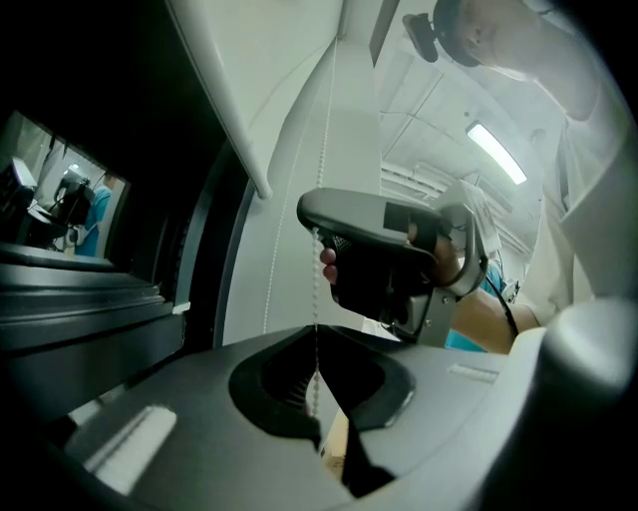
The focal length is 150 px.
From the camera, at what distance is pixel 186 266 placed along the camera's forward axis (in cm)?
16.1

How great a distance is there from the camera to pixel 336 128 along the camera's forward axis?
0.278m

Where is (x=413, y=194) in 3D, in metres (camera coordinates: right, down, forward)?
(1.457, -0.910, 1.969)

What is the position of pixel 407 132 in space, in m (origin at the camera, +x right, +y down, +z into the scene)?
(1.053, -1.426, 1.316)

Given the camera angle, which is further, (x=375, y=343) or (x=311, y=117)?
(x=311, y=117)

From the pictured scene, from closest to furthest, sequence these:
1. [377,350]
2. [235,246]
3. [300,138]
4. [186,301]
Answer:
[377,350]
[186,301]
[235,246]
[300,138]

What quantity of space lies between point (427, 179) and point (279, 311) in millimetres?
2331

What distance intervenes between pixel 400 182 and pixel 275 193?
205.6 centimetres

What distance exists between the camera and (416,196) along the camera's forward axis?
1.998 m

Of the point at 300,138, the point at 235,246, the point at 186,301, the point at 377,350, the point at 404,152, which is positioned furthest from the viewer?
the point at 404,152

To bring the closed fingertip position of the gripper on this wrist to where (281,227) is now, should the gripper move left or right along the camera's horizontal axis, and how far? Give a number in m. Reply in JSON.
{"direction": "left", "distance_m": 0.066}

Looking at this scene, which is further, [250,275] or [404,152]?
[404,152]

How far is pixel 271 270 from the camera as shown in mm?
231

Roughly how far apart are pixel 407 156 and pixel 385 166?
464 millimetres

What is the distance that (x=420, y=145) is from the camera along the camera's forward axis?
1.418m

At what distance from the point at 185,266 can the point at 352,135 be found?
1.288ft

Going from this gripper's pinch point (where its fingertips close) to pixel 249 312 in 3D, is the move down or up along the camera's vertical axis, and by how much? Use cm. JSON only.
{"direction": "down", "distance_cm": 4.1}

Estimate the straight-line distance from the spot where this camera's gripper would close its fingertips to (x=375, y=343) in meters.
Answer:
0.046

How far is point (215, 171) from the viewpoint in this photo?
0.582 feet

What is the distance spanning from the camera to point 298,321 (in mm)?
227

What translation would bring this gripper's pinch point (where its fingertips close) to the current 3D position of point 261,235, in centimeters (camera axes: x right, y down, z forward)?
(-9.9, -8.5, 12.7)

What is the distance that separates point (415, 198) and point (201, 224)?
265.4 centimetres

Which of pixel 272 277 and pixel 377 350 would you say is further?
pixel 272 277

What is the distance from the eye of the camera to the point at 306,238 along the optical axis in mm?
243

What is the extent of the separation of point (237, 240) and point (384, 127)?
2.052 meters

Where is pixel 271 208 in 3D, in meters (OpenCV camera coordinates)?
(-0.077, -0.078, 0.244)

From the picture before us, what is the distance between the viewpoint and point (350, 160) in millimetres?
268
